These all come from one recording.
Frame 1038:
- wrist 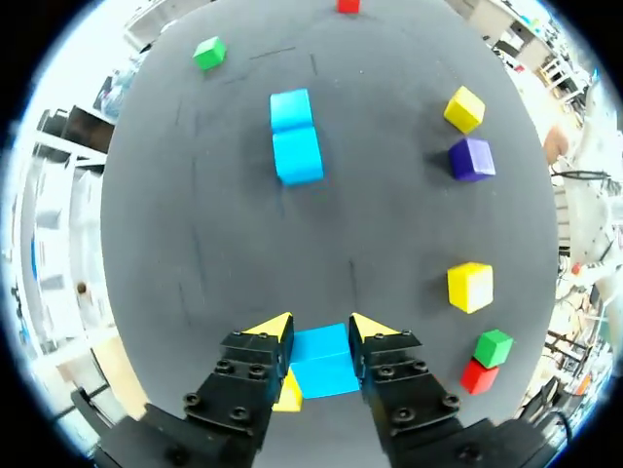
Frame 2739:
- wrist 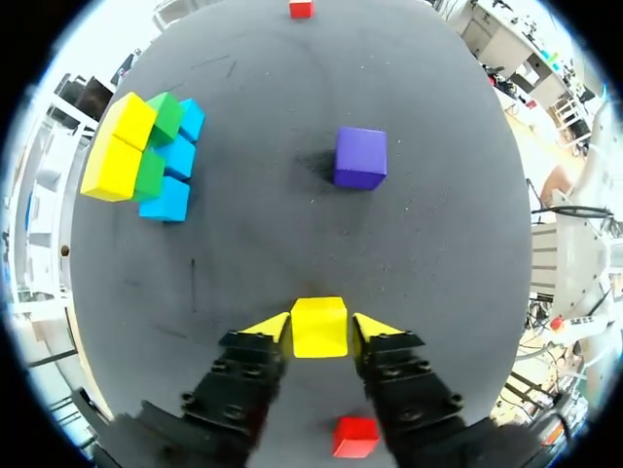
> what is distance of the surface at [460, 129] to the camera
5.6in
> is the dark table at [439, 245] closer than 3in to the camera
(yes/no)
no
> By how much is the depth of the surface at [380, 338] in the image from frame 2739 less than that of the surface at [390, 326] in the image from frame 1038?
3.1in
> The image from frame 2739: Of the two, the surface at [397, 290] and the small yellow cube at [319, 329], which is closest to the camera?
the small yellow cube at [319, 329]
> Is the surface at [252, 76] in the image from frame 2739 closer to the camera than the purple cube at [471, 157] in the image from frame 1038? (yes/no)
no
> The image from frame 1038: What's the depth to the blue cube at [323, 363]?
3.4in
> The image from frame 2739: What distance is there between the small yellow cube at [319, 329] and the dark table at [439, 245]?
4.1in
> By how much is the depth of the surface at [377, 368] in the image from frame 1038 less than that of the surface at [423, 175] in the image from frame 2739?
3.0in
